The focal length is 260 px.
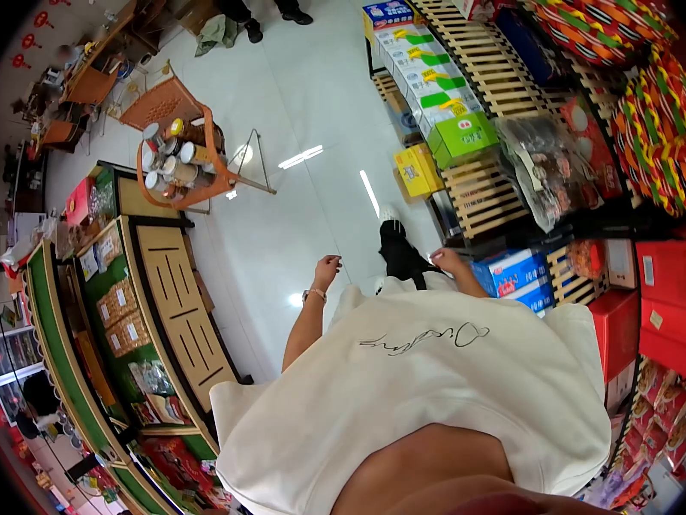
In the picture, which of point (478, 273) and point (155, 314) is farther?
point (155, 314)

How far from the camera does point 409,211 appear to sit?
1.398 metres

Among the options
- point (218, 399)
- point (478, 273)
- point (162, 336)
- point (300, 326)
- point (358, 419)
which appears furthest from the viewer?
point (162, 336)

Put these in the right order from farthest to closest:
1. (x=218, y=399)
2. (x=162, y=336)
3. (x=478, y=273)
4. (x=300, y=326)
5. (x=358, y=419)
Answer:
(x=162, y=336) > (x=478, y=273) > (x=300, y=326) > (x=218, y=399) > (x=358, y=419)

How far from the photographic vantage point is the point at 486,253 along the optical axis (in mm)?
916

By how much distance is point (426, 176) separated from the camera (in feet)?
3.757

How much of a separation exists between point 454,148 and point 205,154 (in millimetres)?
981

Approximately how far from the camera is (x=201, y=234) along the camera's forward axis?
1645 millimetres

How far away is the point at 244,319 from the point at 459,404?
5.518ft

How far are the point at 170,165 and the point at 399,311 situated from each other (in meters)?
1.031

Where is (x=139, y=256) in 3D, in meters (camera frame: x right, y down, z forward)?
(-1.091, -0.007, 1.093)

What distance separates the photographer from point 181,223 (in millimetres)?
1535

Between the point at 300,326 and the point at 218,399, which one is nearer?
the point at 218,399

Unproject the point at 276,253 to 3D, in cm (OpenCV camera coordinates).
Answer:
(-41.0, -2.3, 159.0)

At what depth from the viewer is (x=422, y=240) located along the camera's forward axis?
1403mm

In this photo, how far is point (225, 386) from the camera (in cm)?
29.1

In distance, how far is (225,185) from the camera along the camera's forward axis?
44.08 inches

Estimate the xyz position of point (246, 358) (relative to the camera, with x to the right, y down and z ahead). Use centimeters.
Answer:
(-68.0, 69.8, 164.8)

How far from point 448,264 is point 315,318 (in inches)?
14.33

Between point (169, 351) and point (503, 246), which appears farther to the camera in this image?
point (169, 351)

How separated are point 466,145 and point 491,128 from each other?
142mm

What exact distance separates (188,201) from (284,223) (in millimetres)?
585

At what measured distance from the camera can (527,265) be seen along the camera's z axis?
0.738m
